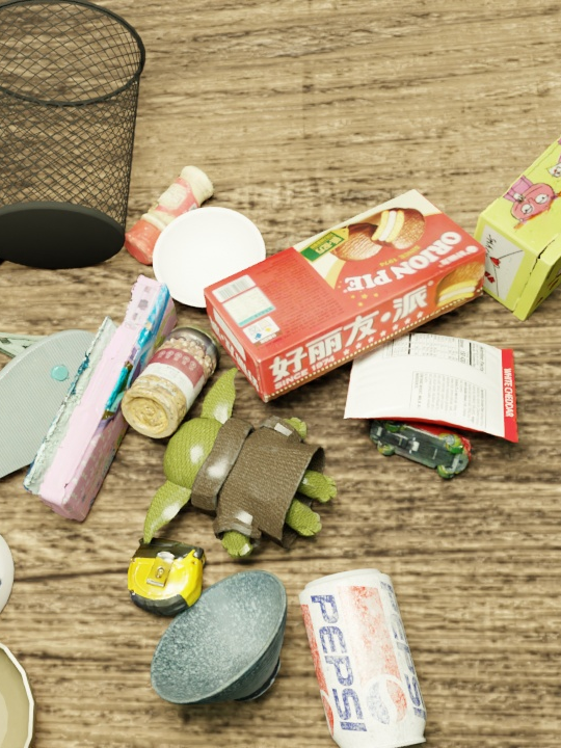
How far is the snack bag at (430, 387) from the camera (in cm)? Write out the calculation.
Opposite edges: (351, 370), (516, 393)
Actual size: about 14.9 cm
Size in the image = sqrt((516 - 351)^2 + (393 - 370)^2) = 167 px
Focal length: about 950 px
Distance = focal length * actual size / size in the image = 950 * 14.9 / 167 = 84.8 cm
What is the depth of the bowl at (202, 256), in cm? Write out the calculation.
Opposite edges: (160, 282), (244, 215)
Actual size: about 10.7 cm
Size in the image = sqrt((244 - 160)^2 + (282 - 215)^2) = 107 px
Distance = focal length * actual size / size in the image = 950 * 10.7 / 107 = 95.0 cm
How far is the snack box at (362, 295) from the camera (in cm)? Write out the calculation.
Opposite edges: (225, 349), (464, 230)
Actual size: about 24.7 cm
Size in the image = sqrt((464 - 225)^2 + (349 - 230)^2) = 267 px
Distance = focal length * actual size / size in the image = 950 * 24.7 / 267 = 87.9 cm
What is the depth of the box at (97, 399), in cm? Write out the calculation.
Opposite edges: (157, 283), (53, 510)
Actual size: about 23.4 cm
Size in the image = sqrt((157 - 53)^2 + (510 - 283)^2) = 250 px
Distance = focal length * actual size / size in the image = 950 * 23.4 / 250 = 88.9 cm
